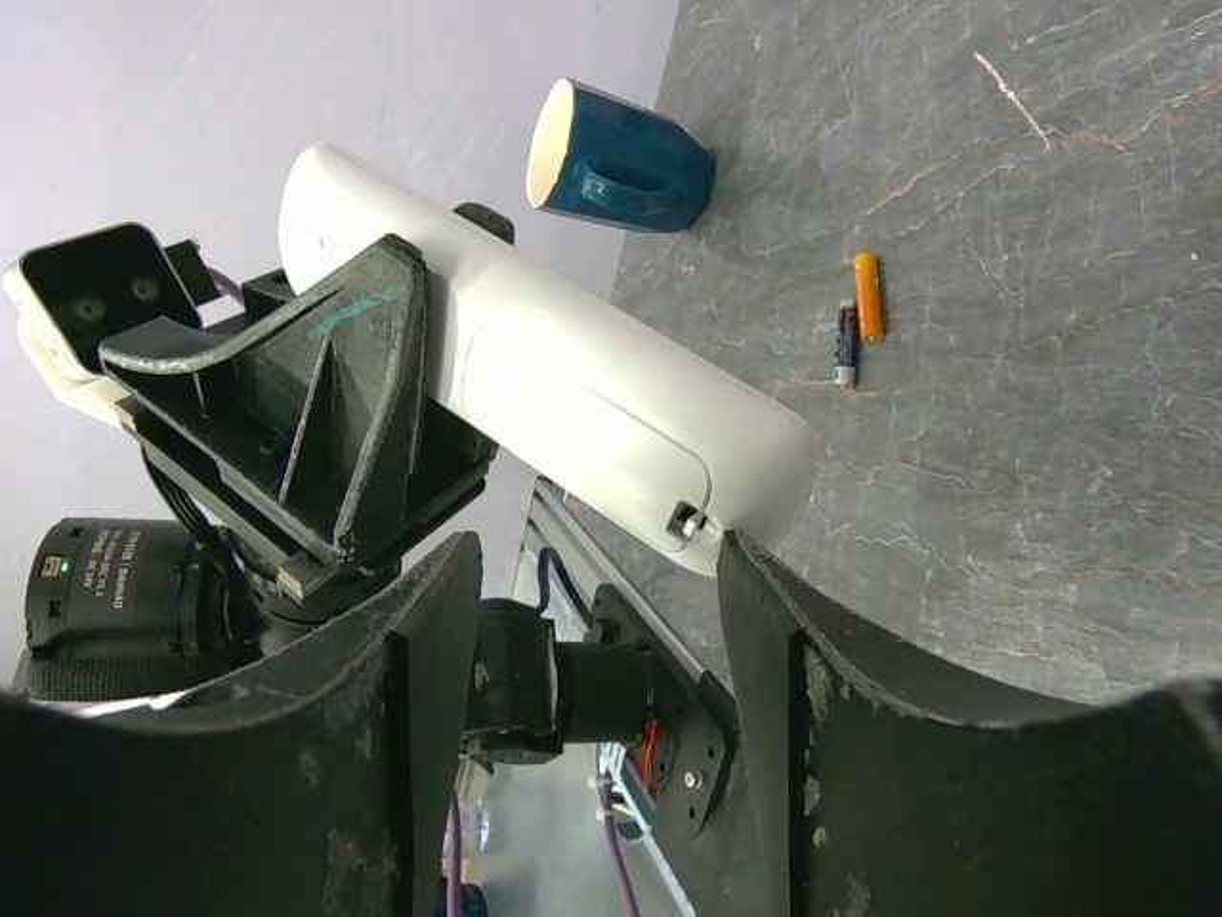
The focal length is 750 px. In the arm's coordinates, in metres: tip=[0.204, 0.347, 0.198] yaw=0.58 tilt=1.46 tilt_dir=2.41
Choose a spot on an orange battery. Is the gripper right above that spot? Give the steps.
Orange battery: pixel (871, 316)
Spot straight below the gripper: (683, 561)
Error right in the picture ≈ -0.078 m (measured parallel to the ground, though from here the point appears right of the landing spot)
Error up in the picture ≈ 0.154 m
Picture right, in the arm's axes = (cos(yaw), sin(yaw)) = (cos(0.58), sin(0.58)) = (0.836, 0.548)
Picture up, in the arm's axes = (-sin(yaw), cos(yaw)) = (-0.548, 0.836)
Move = error right × picture right + error up × picture up = -0.078 × (0.836, 0.548) + 0.154 × (-0.548, 0.836) = (-0.150, 0.086) m
New position = tip + move = (0.204, 0.347) + (-0.150, 0.086) = (0.054, 0.433) m
Distance to move = √((-0.150)² + 0.086²) = 0.173 m
Lined up (within 0.02 m)? 0.173 ≥ 0.02, so no
